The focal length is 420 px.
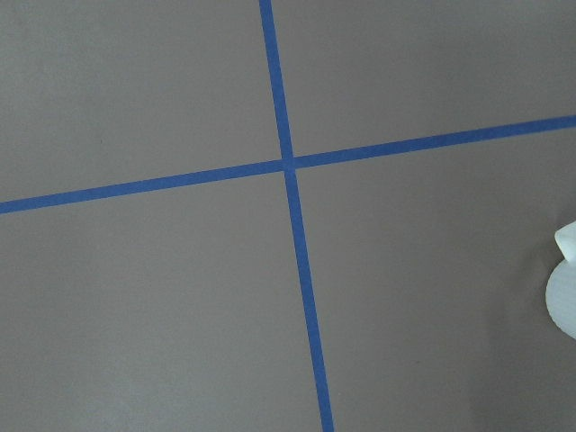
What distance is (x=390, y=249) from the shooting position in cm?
35.2

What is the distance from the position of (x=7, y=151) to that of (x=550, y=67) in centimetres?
46.5

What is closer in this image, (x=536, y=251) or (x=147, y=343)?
(x=536, y=251)

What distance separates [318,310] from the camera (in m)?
0.358

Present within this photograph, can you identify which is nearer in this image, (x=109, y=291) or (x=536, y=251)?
(x=536, y=251)

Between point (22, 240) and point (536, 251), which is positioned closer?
point (536, 251)

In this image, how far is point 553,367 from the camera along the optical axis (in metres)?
0.348

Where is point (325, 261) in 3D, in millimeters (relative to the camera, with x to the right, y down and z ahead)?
(31, 37, 356)

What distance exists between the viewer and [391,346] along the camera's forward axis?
0.356 meters

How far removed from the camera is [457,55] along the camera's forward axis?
0.342 meters

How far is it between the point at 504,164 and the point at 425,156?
64mm

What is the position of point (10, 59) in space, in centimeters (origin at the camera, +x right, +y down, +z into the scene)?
(-24.4, -13.9, 36.5)

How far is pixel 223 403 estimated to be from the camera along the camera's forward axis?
0.366m

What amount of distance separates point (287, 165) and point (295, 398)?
20.1 centimetres

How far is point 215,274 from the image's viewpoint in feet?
1.187

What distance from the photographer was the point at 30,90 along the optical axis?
1.196 ft

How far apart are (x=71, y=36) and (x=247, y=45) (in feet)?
0.505

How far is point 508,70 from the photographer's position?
340mm

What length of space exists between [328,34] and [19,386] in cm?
41.3

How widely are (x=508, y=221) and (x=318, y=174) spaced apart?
162 millimetres

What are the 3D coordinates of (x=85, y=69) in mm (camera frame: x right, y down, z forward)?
(-175, -129, 361)
